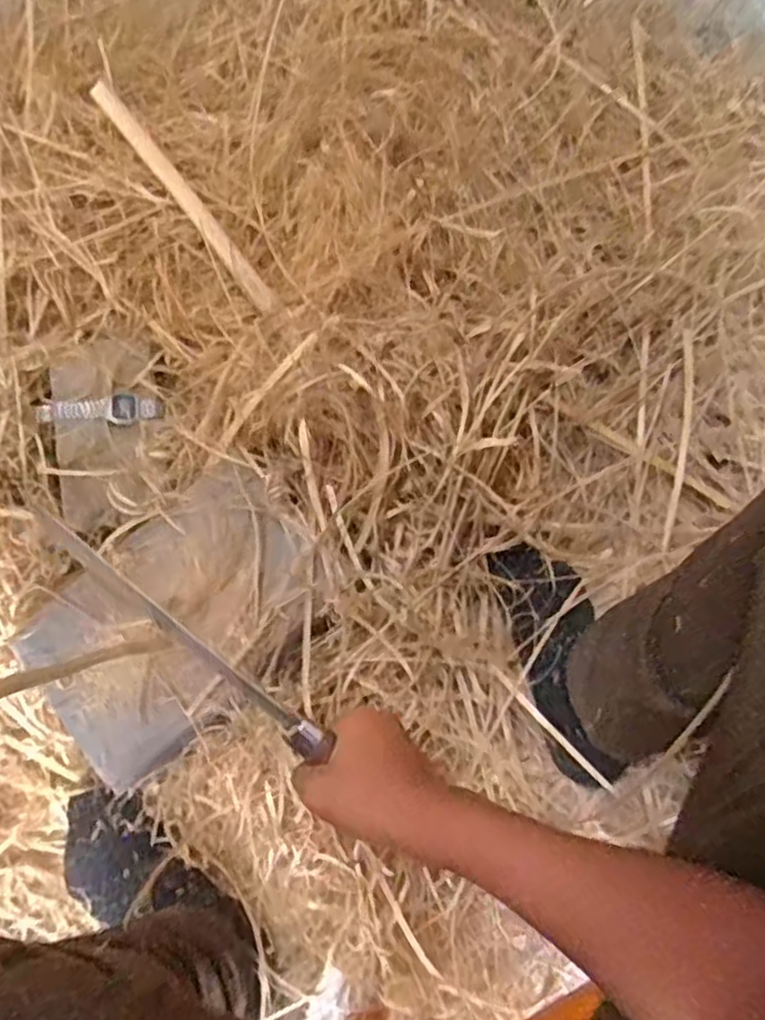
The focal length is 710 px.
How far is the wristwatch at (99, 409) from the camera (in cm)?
72.4
